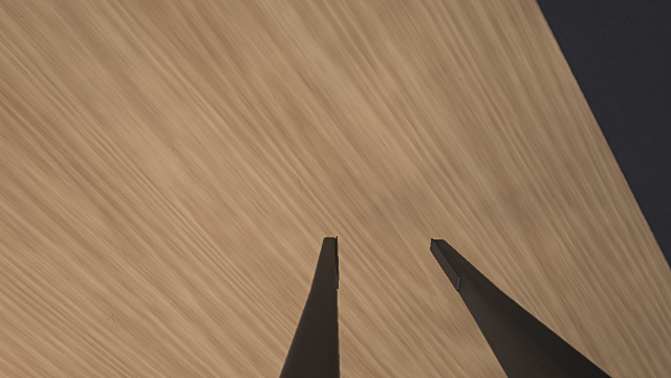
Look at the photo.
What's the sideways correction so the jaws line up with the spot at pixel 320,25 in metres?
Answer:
From here, 0.034 metres to the left.
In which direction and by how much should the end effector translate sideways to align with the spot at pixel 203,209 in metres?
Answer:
0.102 metres to the left.
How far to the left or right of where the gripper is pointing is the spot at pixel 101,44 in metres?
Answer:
Something like 0.141 metres to the left.
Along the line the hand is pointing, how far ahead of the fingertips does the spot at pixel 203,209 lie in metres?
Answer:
Still 0.013 metres.
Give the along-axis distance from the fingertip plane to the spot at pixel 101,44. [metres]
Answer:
The spot at pixel 101,44 is 0.012 metres ahead.
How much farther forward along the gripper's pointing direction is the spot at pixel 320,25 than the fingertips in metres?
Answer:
Around 0.013 metres forward.
